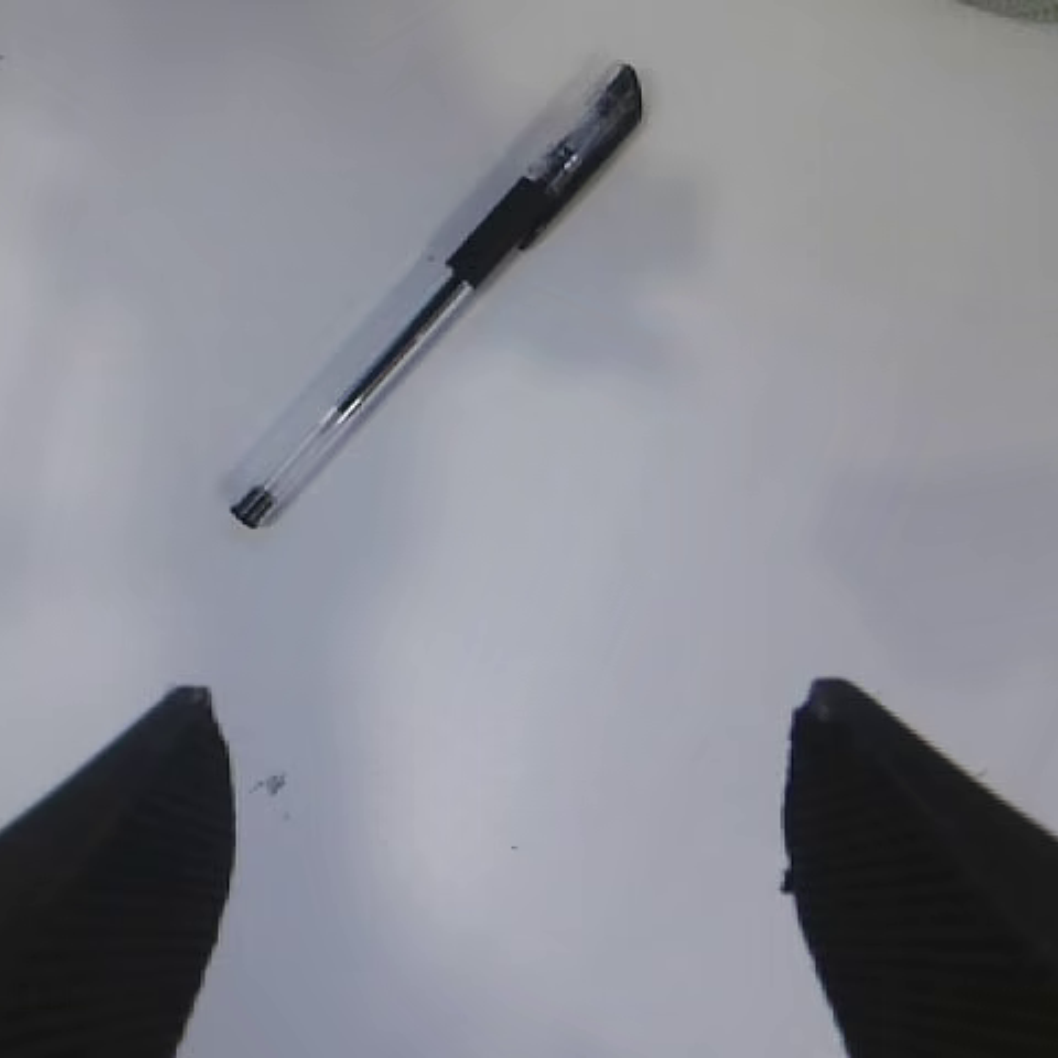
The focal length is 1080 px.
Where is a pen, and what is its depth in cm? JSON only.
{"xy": [439, 294], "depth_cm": 27.3}
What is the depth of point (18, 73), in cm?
26.4
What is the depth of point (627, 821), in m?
0.290
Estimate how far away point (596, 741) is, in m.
0.288
